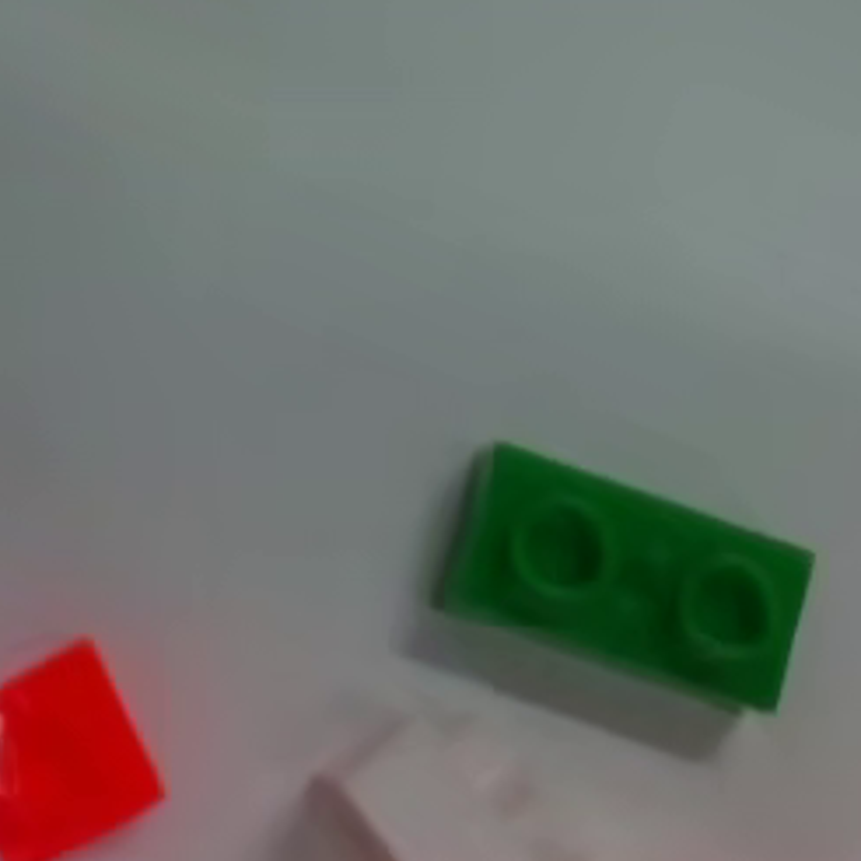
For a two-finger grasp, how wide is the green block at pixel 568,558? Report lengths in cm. approximately 1.6 cm
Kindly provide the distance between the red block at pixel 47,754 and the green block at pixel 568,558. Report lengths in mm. approximately 50 mm
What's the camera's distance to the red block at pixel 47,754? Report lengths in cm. approximately 18.9 cm
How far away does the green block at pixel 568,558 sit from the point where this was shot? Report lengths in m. approximately 0.195 m
